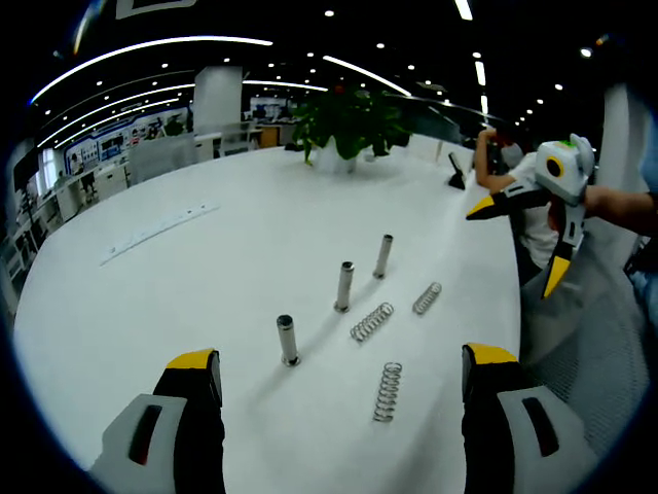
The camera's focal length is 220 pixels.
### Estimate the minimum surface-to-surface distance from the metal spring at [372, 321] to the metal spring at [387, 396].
approximately 0.03 m

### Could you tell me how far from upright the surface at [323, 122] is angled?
approximately 3 degrees

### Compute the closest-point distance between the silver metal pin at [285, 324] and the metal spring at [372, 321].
approximately 0.05 m

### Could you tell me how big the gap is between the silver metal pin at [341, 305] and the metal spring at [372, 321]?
approximately 0.02 m

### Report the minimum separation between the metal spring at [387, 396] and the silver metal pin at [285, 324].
approximately 0.07 m

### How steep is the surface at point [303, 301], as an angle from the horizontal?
approximately 0 degrees

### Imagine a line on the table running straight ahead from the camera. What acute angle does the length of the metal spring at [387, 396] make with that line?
approximately 16 degrees

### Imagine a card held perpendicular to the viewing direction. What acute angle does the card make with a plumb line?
approximately 34 degrees

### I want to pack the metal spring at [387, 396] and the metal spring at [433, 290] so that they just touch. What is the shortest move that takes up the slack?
approximately 0.07 m

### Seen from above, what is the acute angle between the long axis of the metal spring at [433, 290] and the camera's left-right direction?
approximately 42 degrees

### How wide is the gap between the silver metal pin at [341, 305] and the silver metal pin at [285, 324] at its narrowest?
approximately 0.07 m

